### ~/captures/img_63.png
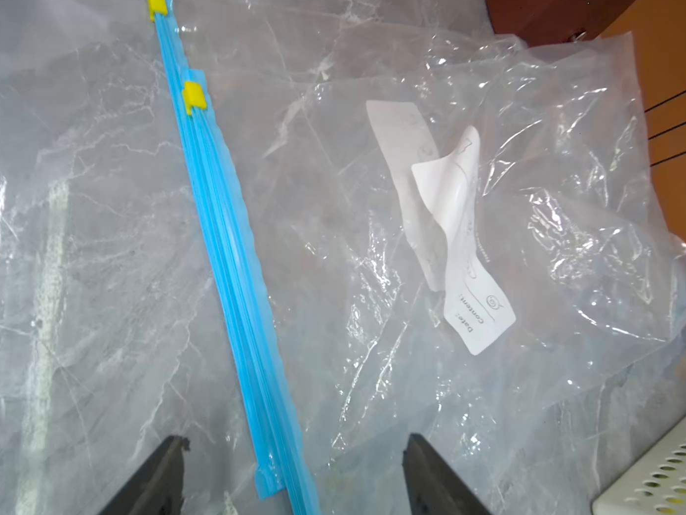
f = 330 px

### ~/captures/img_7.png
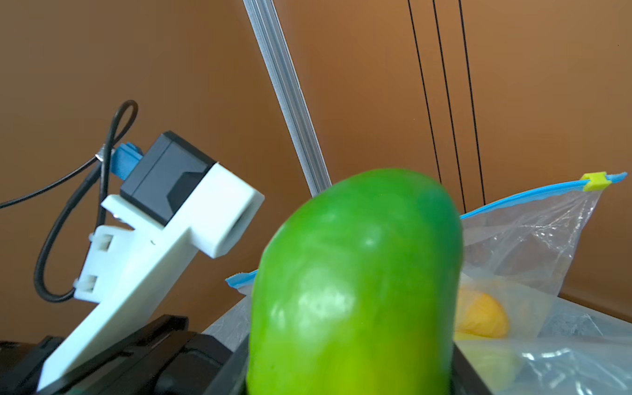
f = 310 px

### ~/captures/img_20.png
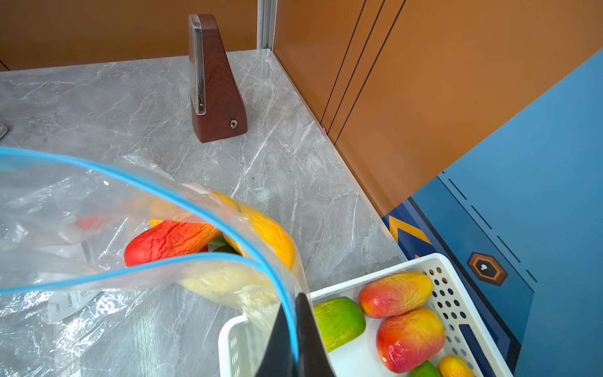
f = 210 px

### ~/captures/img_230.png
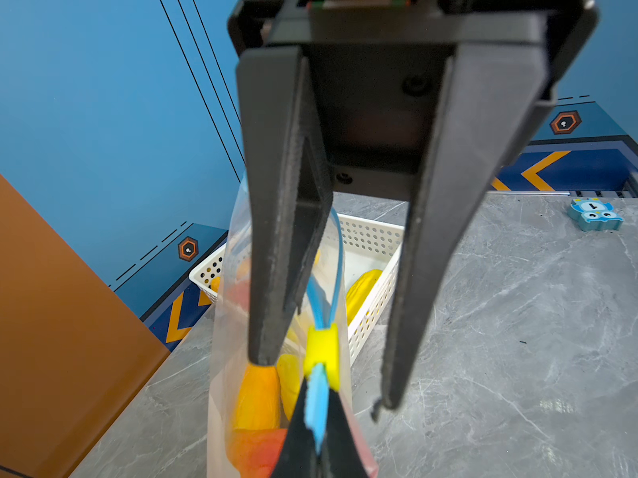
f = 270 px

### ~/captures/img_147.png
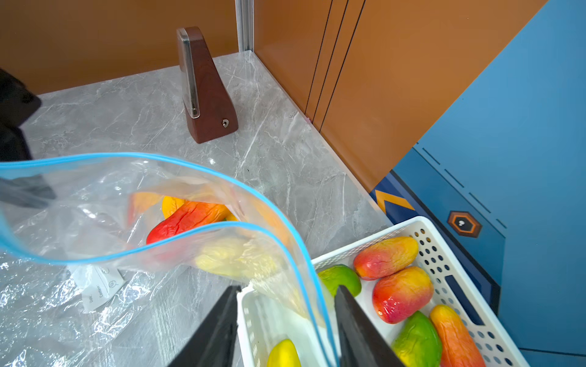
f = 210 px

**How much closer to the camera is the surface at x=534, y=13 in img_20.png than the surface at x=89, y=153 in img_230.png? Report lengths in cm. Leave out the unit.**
18.2

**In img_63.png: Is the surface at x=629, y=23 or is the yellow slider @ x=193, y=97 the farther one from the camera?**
surface at x=629, y=23

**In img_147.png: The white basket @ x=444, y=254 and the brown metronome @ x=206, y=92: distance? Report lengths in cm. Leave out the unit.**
50.7

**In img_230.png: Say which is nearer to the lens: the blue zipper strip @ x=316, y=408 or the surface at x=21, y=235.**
blue zipper strip @ x=316, y=408

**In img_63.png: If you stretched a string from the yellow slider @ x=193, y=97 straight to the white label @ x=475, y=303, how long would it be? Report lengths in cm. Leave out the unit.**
22.4

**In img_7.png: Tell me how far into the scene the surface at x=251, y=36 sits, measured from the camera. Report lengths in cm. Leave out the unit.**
64.7

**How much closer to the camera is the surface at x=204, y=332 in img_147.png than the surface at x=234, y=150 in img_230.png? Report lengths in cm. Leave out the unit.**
54.4

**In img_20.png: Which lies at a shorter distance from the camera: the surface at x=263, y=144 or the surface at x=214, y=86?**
surface at x=214, y=86

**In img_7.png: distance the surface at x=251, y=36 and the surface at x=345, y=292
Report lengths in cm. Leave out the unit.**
68.4

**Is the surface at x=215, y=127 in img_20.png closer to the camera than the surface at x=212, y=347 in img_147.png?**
nope

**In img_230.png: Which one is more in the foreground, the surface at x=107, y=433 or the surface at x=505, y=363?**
surface at x=505, y=363

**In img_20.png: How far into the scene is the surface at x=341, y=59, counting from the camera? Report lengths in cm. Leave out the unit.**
44.0

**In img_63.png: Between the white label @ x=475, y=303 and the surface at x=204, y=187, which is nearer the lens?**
surface at x=204, y=187

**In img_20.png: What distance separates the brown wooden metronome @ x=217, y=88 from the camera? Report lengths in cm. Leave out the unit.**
38.0

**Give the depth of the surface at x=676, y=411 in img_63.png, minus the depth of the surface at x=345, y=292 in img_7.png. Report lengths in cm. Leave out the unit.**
30.7

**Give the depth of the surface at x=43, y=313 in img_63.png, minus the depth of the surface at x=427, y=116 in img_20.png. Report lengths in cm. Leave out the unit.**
-20.2

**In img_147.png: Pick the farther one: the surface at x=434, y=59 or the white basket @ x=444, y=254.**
white basket @ x=444, y=254

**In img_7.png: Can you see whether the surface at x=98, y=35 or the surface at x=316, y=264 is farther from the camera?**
surface at x=98, y=35

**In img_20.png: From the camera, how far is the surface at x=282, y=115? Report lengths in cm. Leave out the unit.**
53.7

